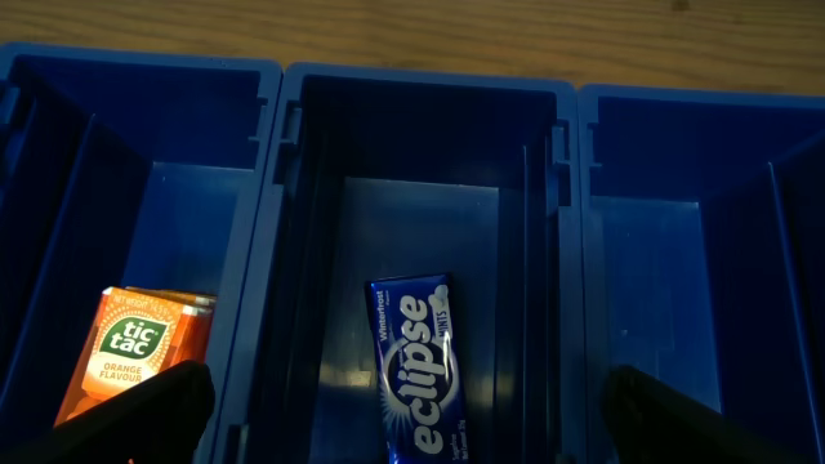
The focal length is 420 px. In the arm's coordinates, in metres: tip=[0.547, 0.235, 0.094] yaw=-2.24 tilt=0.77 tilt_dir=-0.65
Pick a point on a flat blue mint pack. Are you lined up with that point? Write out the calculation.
Flat blue mint pack: pixel (419, 361)
Spot straight below the gripper: (412, 361)
Offset right in the picture ≈ 0.003 m
Offset up in the picture ≈ 0.001 m
Picture right, in the arm's axes = (cos(yaw), sin(yaw)) = (cos(-2.24), sin(-2.24)) = (-0.620, -0.784)
Picture up, in the arm's axes = (-sin(yaw), cos(yaw)) = (0.784, -0.620)
Move = offset right · picture right + offset up · picture up = 0.003 · (-0.620, -0.784) + 0.001 · (0.784, -0.620) = (-0.001, -0.003) m
Goal = tip + move = (0.547, 0.235) + (-0.001, -0.003) = (0.546, 0.232) m
Length of the move = √((-0.001)² + (-0.003)²) = 0.003 m
Lined up (within 0.02 m)? 0.003 < 0.02, so yes
